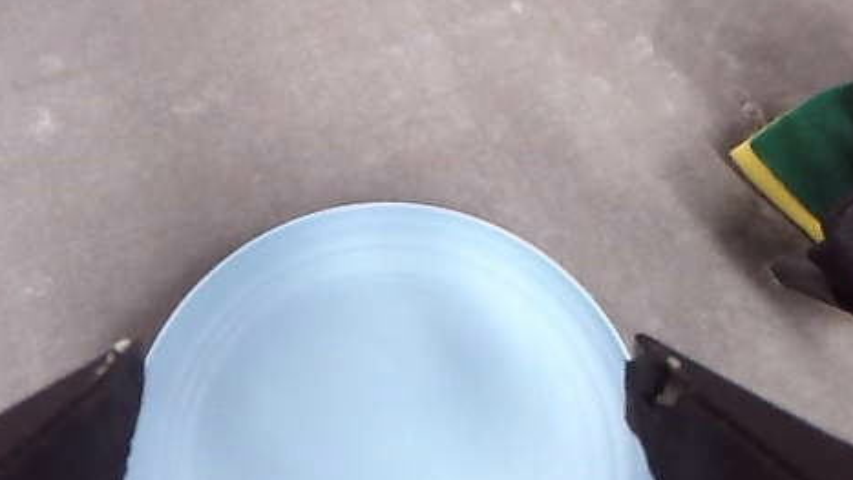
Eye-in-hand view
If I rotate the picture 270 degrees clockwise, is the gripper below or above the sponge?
below
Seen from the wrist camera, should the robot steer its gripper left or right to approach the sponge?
right
